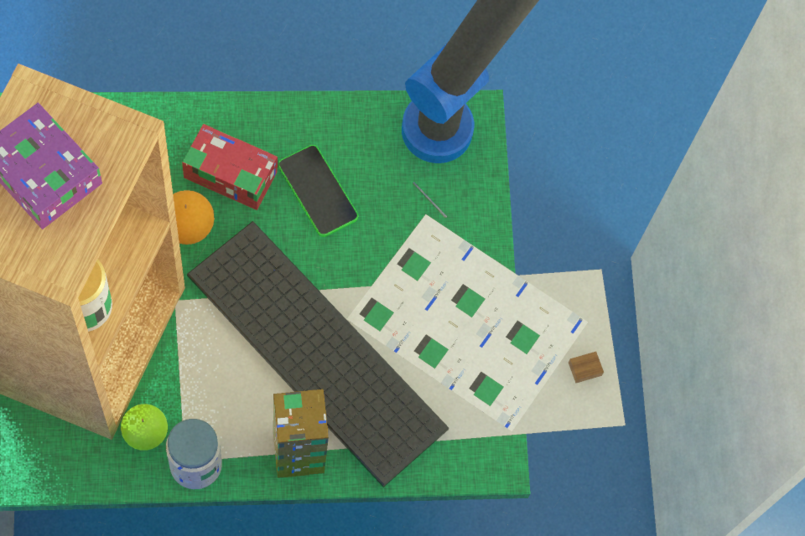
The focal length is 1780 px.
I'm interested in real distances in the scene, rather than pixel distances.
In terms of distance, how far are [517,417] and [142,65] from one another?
1398 mm

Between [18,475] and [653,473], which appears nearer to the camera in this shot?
[18,475]

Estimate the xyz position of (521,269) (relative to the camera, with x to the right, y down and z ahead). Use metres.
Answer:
(0.236, 0.003, 3.550)

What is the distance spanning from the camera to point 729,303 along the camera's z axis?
2827 millimetres

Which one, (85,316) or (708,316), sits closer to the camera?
(85,316)

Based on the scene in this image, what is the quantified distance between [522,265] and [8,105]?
1.616 metres

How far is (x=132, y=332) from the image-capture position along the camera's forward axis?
2.610 metres

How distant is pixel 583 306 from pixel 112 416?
2.366ft

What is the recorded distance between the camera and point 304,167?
2.733 meters

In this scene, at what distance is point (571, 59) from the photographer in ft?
12.223

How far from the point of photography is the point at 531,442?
3.425 m

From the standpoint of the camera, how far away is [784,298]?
2.533 m

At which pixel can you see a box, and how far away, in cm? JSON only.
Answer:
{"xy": [44, 166], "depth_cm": 203.7}

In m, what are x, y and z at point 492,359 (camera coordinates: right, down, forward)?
(0.134, 0.137, 2.652)

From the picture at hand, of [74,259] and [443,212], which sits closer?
[74,259]

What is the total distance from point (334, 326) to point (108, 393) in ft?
1.128

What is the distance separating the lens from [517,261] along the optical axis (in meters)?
3.555

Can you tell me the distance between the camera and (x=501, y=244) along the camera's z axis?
2.719 metres
